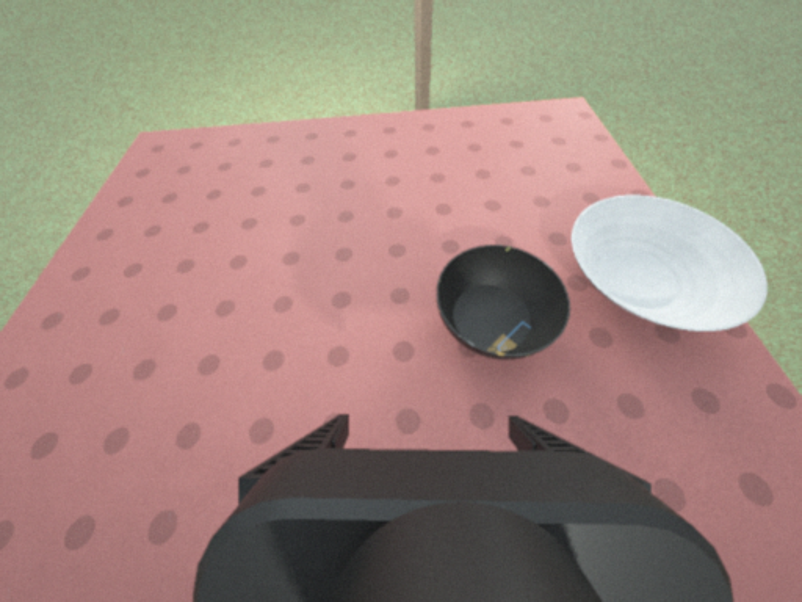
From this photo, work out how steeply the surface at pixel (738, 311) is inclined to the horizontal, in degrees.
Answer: 51°
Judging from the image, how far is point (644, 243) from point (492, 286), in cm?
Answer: 15 cm
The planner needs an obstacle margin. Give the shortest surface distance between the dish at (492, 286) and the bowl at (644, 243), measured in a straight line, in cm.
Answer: 2 cm
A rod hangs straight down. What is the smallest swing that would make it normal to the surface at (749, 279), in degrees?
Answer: 53°
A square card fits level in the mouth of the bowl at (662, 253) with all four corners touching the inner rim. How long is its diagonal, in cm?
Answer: 13 cm
